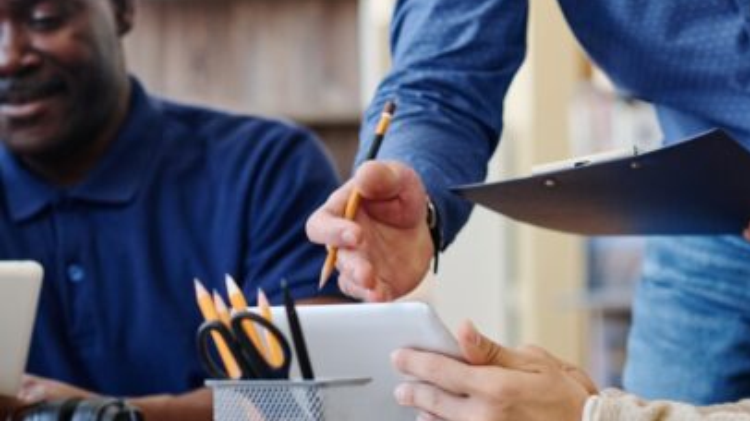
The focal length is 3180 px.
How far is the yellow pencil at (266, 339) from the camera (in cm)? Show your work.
Opposite edges: (258, 289), (276, 366)
Physical size across the line of sight ≈ 5.5 cm
Size in the image = √((276 − 258)² + (366 − 289)²) = 79 px
Depth = focal length × physical size ÷ size in the image = 3180 × 5.5 ÷ 79 = 221.4 cm
